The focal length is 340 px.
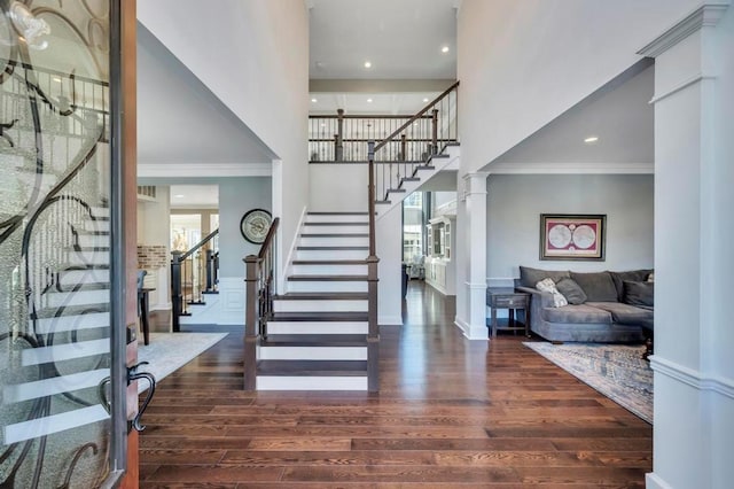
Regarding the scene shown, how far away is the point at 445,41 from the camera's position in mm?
6570

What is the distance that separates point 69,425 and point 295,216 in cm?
400

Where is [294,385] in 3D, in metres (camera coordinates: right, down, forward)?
(-0.66, 1.28, 3.06)

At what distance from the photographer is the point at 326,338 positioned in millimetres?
3469

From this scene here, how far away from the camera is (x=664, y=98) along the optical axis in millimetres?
1608

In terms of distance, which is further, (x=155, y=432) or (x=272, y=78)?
(x=272, y=78)

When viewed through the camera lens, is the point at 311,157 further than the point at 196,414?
Yes

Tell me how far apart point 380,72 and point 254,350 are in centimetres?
687

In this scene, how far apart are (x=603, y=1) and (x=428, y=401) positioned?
307 centimetres

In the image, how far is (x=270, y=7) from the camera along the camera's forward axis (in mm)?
3539

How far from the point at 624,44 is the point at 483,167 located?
254 cm

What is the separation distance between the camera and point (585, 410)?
2725mm

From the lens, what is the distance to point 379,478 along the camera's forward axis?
1956 millimetres

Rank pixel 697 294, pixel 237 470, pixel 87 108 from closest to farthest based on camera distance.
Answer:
pixel 87 108 → pixel 697 294 → pixel 237 470

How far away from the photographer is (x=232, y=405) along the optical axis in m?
2.79

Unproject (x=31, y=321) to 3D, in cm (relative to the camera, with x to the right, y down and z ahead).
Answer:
(-81, 19, 81)

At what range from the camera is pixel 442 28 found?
6188 mm

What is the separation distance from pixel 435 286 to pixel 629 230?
5.51 meters

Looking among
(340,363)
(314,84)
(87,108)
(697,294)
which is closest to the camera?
(87,108)

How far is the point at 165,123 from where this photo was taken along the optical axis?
11.5 feet

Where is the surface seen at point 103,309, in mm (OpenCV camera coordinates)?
(-791, 195, 1009)

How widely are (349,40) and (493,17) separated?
3.36 metres

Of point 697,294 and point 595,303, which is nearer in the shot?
point 697,294
